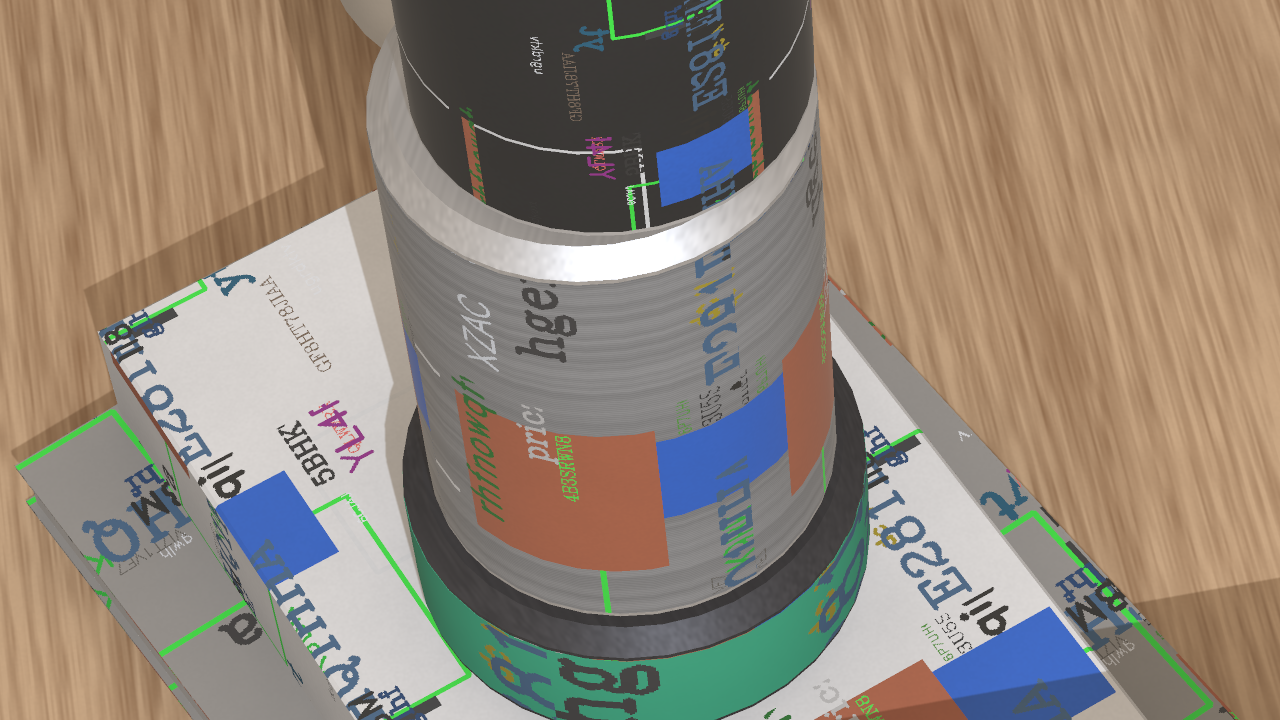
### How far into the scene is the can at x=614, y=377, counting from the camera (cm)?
77.0 cm.

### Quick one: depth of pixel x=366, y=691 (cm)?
87.2 cm.

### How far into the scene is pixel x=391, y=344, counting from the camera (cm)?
91.6 cm.

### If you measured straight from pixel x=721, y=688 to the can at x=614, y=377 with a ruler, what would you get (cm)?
10.0 cm.

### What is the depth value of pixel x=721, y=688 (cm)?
85.0 cm.

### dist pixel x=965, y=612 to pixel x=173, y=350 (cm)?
16.5 cm.

